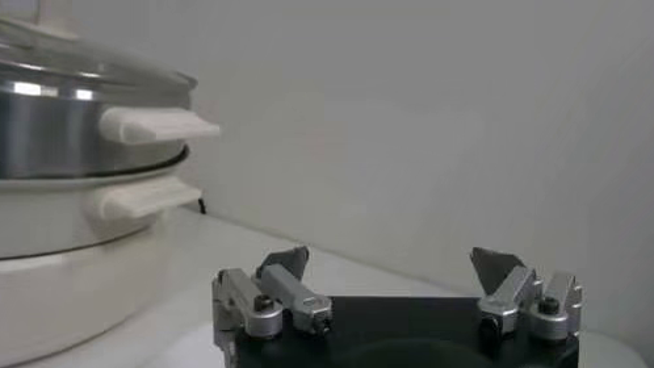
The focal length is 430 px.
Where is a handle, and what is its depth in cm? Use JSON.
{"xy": [134, 126], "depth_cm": 29.9}
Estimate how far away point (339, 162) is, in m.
0.62
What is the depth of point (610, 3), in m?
0.50
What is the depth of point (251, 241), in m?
0.62
